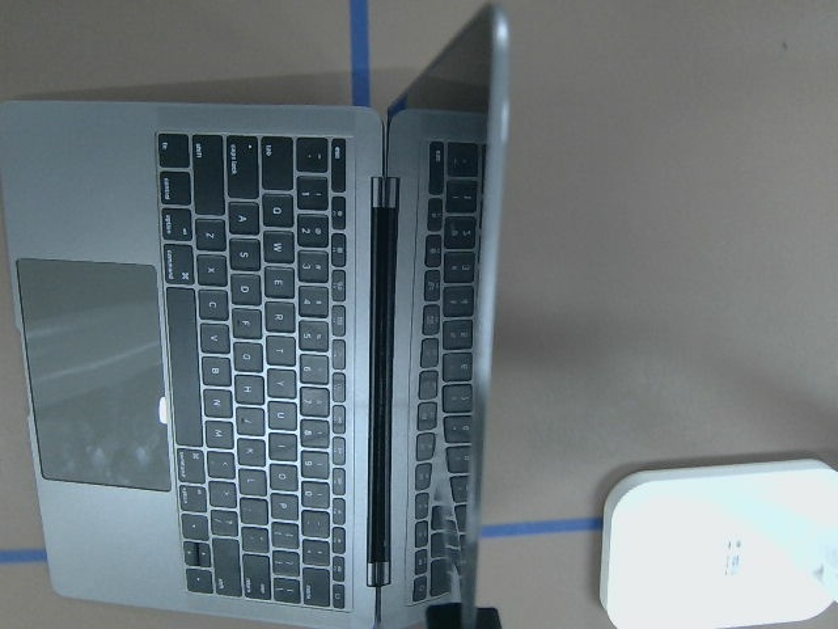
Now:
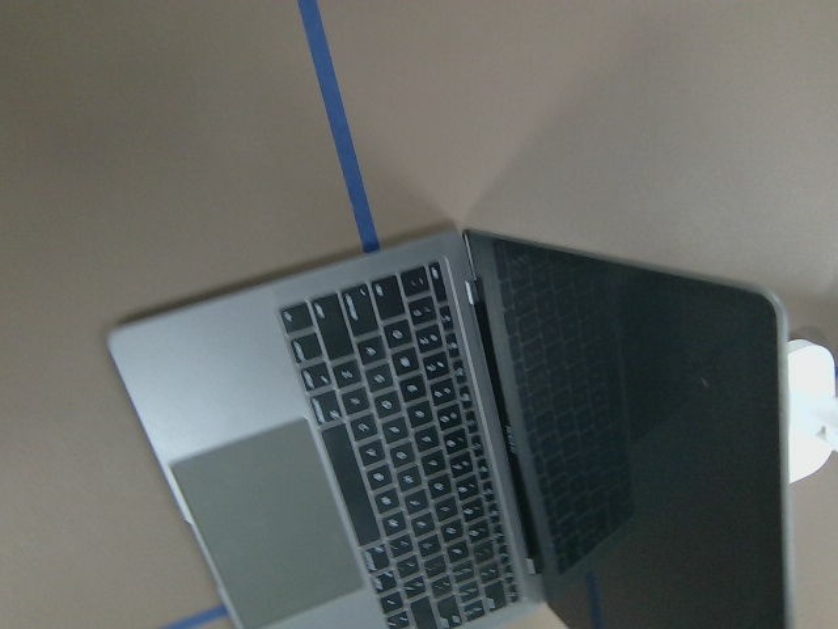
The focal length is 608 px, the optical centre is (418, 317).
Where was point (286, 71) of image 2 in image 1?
[318, 34]
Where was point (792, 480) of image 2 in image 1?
[781, 624]
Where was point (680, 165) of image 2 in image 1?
[714, 231]
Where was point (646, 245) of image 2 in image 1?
[658, 307]
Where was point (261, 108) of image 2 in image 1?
[285, 63]
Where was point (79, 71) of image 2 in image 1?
out of view
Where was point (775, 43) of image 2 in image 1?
out of view
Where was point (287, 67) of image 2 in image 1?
[320, 30]
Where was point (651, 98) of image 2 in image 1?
[695, 152]
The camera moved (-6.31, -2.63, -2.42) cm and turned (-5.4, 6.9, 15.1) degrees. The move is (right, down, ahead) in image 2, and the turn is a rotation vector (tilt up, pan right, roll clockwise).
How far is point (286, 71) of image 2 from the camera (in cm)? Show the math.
Same point in image 1: (318, 34)
Lens distortion: small
With the camera's turn undone = (318, 34) rotated by (5.4, -6.9, -15.1) degrees = (149, -1)
Disparity in x = 149 − 286 = -137 px
Pixels from centre = 149 − 418 = -269 px
Depth = (focal length × move right − pixels from centre × move ahead) ÷ disparity = (608 × (-6.31) − (-269) × (-2.42)) ÷ (-137) = (-3836.48 − 650.98) ÷ (-137) = -4487.46 ÷ (-137) = 32.8 cm
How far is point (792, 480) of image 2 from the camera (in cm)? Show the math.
Same point in image 1: (781, 624)
Lens distortion: small
With the camera's turn undone = (781, 624) rotated by (5.4, -6.9, -15.1) degrees = (731, 454)
Disparity in x = 731 − 792 = -61 px
Pixels from centre = 731 − 418 = 313 px
Depth = (focal length × move right − pixels from centre × move ahead) ÷ disparity = (608 × (-6.31) − 313 × (-2.42)) ÷ (-61) = (-3836.48 − (-757.46)) ÷ (-61) = -3079.02 ÷ (-61) = 50.5 cm
